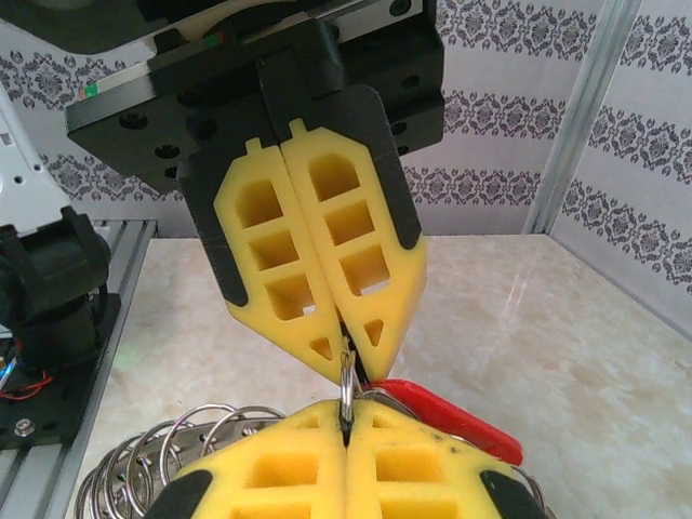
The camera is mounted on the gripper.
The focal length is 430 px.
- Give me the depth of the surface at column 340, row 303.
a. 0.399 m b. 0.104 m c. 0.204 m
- b
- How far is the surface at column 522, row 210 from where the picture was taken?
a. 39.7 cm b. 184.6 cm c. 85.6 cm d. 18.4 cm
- c
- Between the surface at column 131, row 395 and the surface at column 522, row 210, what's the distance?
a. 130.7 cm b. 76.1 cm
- b
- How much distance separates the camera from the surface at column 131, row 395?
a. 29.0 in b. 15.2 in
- b
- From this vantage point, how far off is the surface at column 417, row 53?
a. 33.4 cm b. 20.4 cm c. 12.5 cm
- c
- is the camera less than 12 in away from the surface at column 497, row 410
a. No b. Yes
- a
